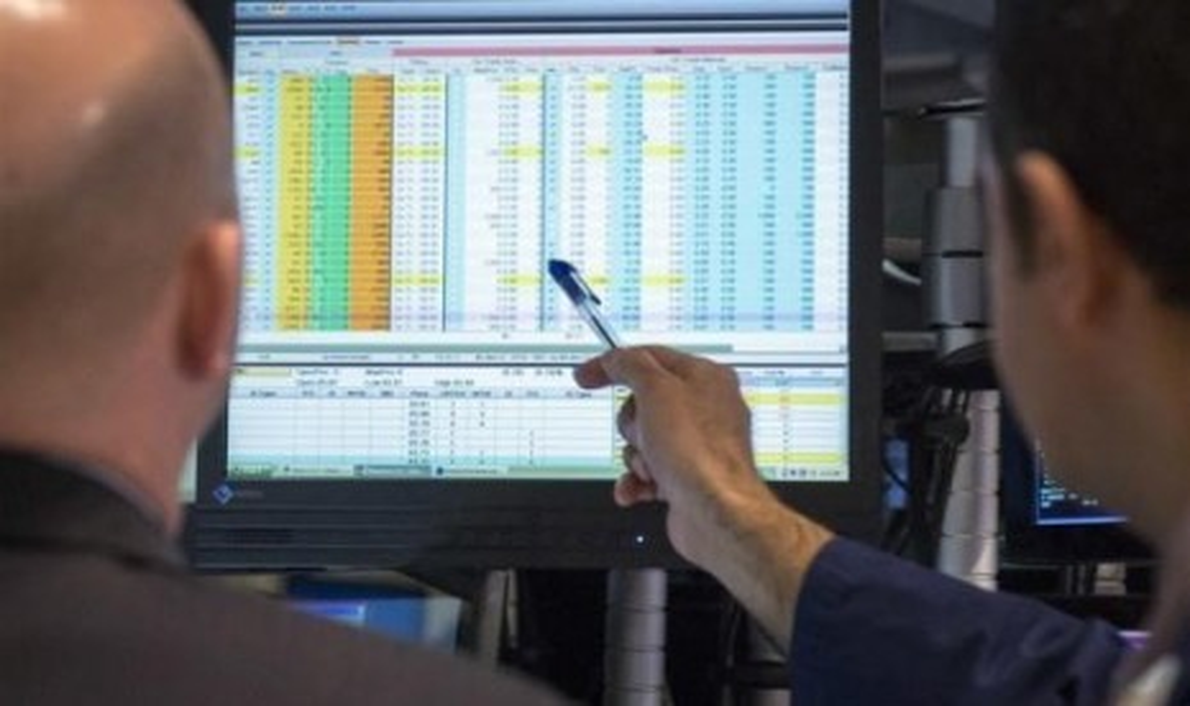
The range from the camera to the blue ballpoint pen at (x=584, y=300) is 214 cm.
